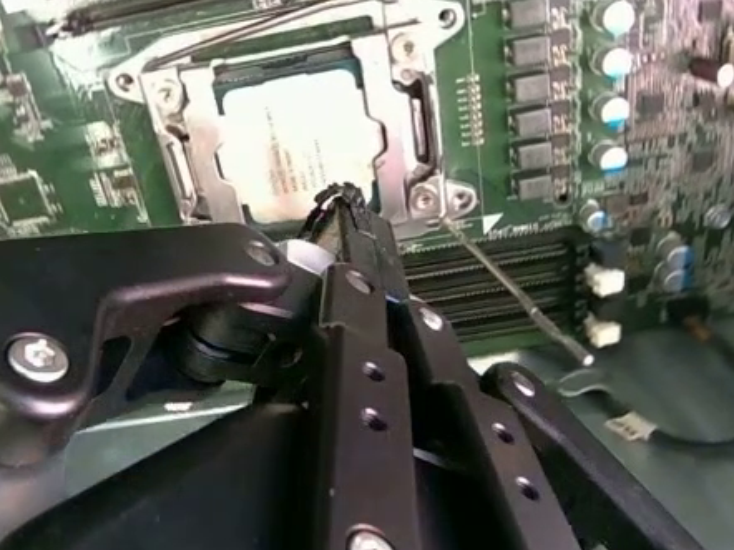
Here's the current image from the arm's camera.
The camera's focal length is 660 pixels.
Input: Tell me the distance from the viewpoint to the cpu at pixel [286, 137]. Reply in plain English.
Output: Close to 19.4 cm.
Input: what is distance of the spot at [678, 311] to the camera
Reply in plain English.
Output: 24.6 cm or so.
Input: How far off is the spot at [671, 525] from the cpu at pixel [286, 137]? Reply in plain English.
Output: approx 13.9 cm
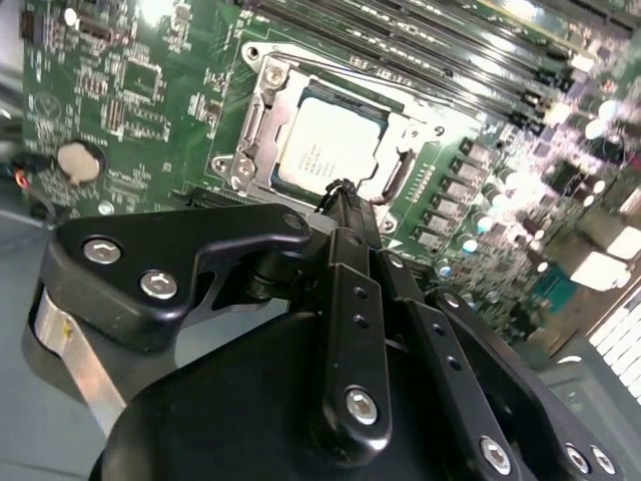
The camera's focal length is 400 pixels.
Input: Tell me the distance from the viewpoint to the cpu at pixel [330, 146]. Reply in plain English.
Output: Close to 19.0 cm.
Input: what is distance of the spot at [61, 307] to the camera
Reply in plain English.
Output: 7.3 cm or so.
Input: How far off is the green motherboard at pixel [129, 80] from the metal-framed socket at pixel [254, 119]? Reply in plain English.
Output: approx 6.1 cm
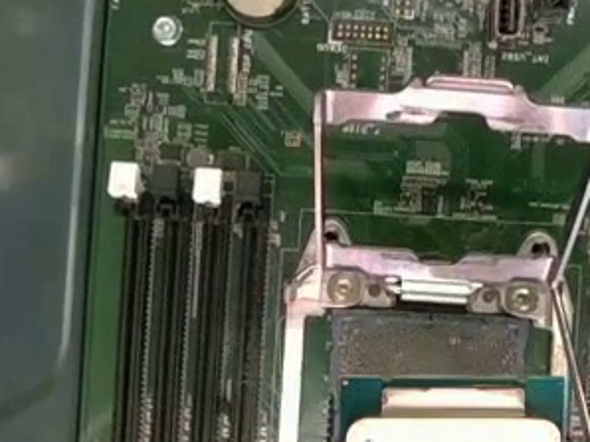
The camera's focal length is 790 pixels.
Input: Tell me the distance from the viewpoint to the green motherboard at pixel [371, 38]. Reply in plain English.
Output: Close to 20.7 cm.
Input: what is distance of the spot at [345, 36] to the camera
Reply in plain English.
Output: 20.8 cm or so.
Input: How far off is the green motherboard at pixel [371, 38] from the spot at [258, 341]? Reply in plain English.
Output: approx 8.6 cm
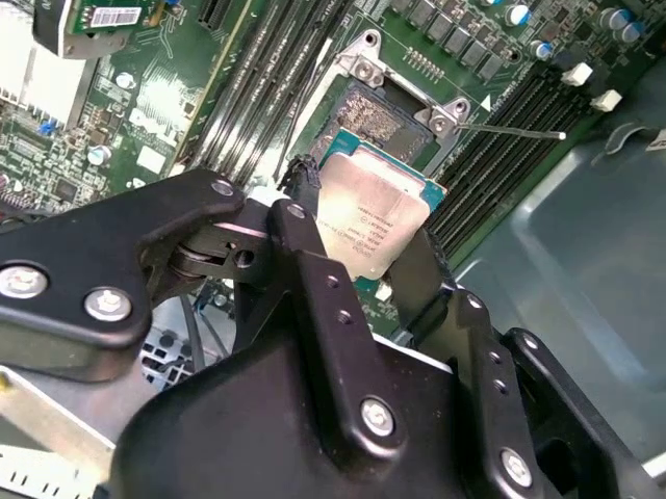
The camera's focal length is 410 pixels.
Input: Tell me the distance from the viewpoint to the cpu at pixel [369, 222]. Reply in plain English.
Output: Close to 15.6 cm.
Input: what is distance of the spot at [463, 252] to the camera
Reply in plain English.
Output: 25.0 cm or so.
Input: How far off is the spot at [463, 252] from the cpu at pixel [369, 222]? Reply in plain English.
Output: approx 11.5 cm
